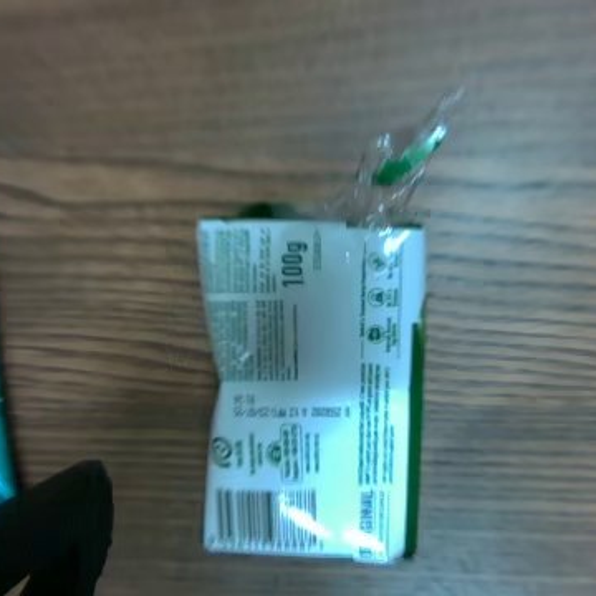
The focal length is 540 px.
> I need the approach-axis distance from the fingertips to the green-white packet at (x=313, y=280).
4.7 centimeters
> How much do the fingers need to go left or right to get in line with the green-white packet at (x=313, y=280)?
left: 1.5 centimeters
